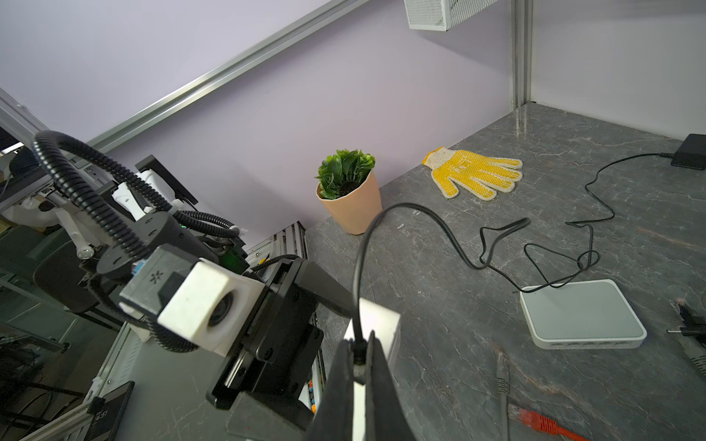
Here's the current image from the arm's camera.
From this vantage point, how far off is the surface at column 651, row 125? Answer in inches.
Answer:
It's roughly 18.5 in from the lens.
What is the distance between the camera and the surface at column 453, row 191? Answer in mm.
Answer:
Roughly 553 mm.
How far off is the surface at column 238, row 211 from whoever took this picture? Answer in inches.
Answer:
The depth is 26.3 in.
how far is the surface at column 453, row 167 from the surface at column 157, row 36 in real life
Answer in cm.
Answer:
Around 64.7 cm, point to point.
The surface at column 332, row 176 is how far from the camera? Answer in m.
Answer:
Maybe 0.512 m.
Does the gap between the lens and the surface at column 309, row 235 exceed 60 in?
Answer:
No.
